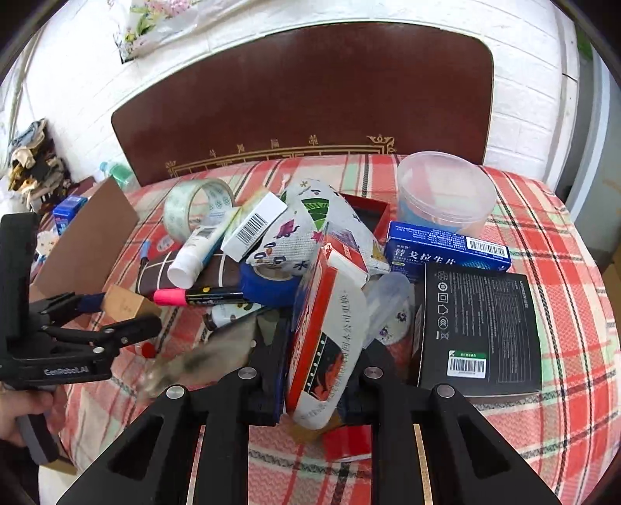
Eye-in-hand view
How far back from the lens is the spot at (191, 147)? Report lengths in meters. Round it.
0.44 meters.
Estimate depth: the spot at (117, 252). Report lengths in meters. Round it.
0.33 meters.
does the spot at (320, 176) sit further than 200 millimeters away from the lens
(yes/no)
Yes.
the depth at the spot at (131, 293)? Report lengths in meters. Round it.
0.16 meters.
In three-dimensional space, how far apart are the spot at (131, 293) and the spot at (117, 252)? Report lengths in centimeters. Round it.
26 centimeters.
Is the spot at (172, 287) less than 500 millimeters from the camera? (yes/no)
Yes.
